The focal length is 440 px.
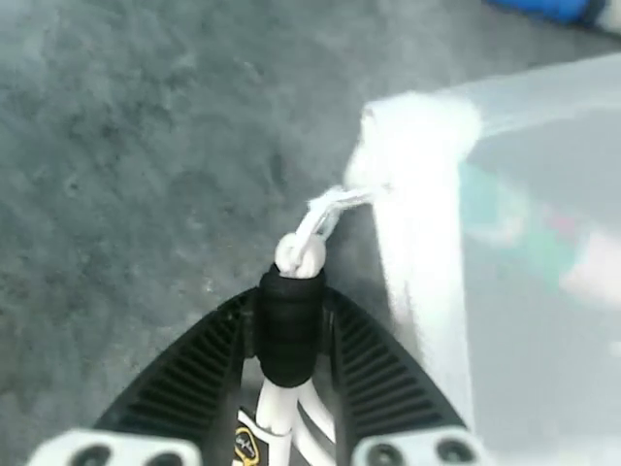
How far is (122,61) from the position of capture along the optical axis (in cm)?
11.3

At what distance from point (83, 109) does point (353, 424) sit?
0.10 meters

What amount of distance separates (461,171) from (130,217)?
95 mm

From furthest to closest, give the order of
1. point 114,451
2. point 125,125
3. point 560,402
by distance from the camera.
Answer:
point 560,402 → point 125,125 → point 114,451

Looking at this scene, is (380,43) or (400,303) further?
(400,303)

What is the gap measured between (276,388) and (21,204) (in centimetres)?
8.9

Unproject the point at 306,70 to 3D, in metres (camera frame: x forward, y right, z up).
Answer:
(0.114, -0.004, 0.042)

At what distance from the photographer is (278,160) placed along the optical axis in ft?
0.40

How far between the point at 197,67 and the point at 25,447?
0.14 m

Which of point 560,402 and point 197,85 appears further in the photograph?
point 560,402

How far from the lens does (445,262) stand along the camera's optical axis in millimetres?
131

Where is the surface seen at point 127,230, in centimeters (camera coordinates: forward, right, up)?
(12.6, -5.5, 0.1)

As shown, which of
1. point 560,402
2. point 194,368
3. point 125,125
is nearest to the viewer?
point 194,368

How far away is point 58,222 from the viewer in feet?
0.41

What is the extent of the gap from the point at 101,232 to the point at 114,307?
2.4 centimetres

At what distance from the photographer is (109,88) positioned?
0.376 feet

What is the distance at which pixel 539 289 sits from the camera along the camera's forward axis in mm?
134

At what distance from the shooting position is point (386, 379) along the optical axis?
0.317 feet

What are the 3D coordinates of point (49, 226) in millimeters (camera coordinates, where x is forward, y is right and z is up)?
(126, -77, 2)

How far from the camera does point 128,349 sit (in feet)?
0.46

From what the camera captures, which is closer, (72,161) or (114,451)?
(114,451)

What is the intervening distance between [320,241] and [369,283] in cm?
2.2

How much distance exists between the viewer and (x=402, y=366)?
0.328 feet
